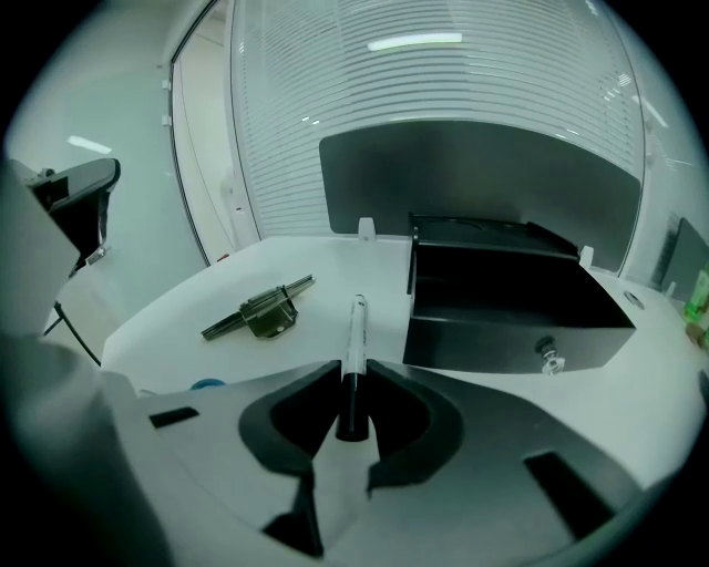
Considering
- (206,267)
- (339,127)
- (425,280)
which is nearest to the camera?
(425,280)

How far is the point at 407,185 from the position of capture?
0.306 meters

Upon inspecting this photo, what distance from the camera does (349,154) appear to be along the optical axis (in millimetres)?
315

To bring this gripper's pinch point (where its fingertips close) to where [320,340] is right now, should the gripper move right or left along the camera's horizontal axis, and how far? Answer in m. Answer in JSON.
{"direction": "left", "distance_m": 0.025}

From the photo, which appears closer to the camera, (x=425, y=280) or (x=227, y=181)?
(x=425, y=280)

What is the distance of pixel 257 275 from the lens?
0.311 m

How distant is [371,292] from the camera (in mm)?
221

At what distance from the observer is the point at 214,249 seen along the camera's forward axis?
1.334 metres

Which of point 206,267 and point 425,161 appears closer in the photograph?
point 425,161

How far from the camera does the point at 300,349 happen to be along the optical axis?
152 mm

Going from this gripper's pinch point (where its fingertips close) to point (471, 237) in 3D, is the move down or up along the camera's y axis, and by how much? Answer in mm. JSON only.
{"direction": "up", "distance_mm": 107}

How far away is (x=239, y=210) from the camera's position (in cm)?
139.8

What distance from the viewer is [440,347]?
106 mm

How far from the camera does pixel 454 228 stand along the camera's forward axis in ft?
0.688

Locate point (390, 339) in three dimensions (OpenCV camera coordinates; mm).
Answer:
(36, 56, 153)

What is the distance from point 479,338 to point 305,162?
52.1 cm

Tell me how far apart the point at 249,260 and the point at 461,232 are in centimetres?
46.0

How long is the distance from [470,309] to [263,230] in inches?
27.22

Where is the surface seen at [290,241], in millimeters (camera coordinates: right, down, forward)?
(-191, -119, 488)

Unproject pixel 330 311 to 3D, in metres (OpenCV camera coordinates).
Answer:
(-0.027, 0.037, 0.197)

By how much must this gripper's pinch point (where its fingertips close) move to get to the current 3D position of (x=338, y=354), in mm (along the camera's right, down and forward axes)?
(-6, 14, 38)

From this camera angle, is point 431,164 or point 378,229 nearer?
point 431,164

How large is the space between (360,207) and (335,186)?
0.269 feet

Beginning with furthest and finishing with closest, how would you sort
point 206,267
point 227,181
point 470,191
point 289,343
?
point 227,181 > point 206,267 > point 470,191 > point 289,343

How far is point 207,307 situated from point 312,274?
193 millimetres

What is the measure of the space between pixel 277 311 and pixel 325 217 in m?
0.350

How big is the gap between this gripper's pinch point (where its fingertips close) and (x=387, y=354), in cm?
5.0
